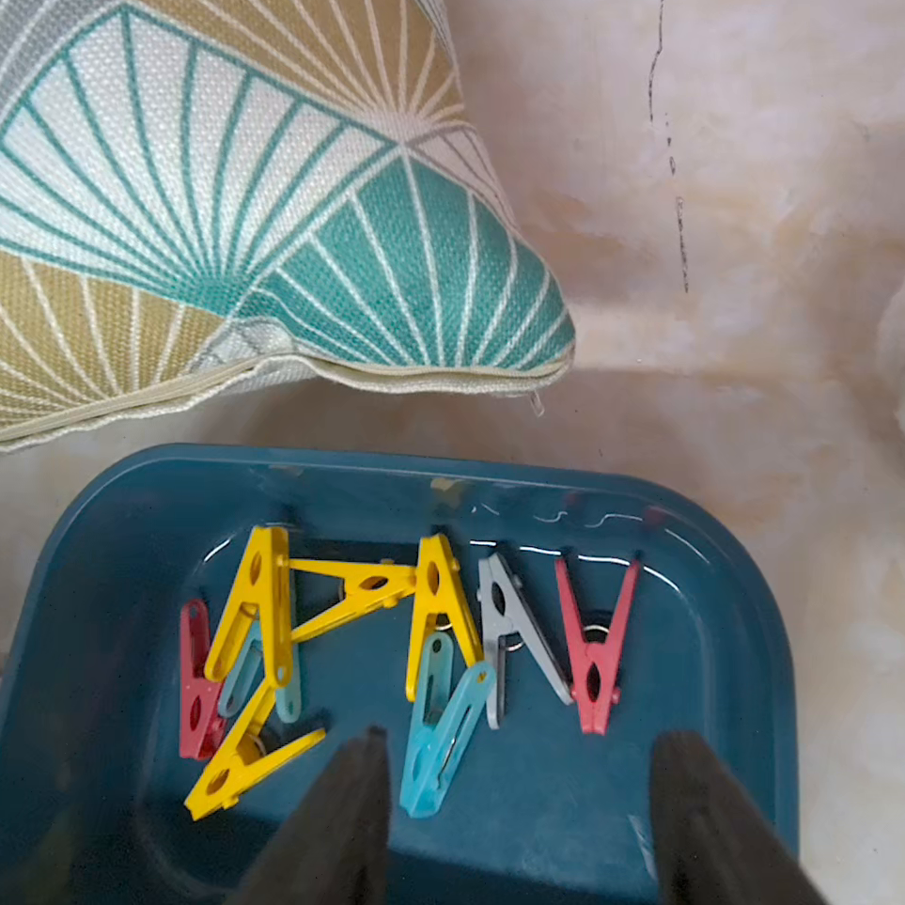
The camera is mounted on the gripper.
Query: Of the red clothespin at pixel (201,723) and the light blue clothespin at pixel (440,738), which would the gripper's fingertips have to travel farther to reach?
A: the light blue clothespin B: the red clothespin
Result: B
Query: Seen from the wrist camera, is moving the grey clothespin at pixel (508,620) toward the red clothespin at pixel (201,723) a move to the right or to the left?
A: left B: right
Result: A
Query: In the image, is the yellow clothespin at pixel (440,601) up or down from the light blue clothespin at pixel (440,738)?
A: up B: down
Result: A
